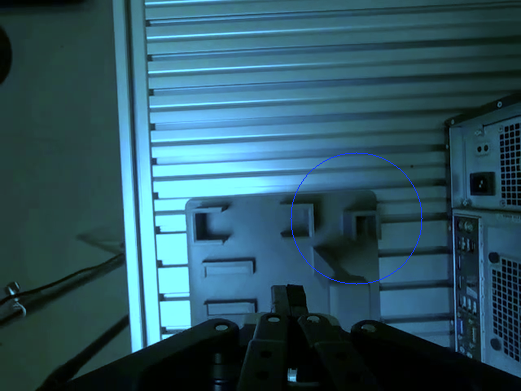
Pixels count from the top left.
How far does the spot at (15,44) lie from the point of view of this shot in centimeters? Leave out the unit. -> 116.0
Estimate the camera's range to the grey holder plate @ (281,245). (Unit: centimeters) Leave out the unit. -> 36.4
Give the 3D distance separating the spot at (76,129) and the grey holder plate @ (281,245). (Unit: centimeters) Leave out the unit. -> 109.9
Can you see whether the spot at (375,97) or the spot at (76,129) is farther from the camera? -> spot at (76,129)
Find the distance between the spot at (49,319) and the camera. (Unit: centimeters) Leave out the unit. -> 117.6
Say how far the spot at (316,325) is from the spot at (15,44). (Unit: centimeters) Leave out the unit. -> 151.4
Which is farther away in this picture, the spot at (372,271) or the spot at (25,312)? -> spot at (25,312)
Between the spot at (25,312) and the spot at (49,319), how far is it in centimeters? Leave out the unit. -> 89.2
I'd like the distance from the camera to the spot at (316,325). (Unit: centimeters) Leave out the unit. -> 11.6
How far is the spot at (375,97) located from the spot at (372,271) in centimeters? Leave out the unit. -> 19.7
